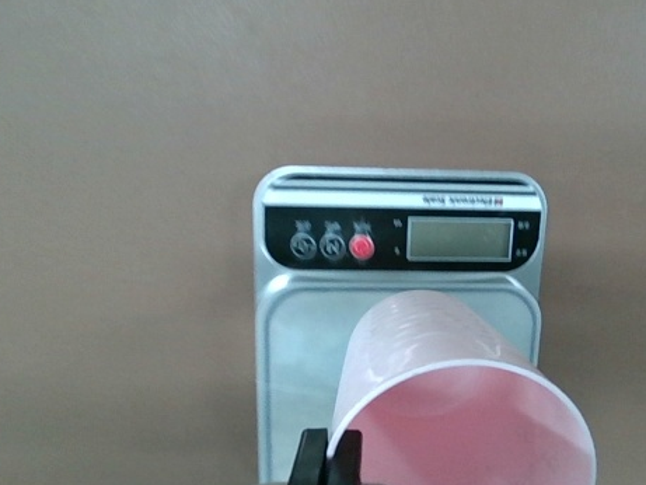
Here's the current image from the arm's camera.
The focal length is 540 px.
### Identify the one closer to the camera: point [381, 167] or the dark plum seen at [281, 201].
not found

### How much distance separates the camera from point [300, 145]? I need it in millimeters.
284

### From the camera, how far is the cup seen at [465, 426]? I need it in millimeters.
204

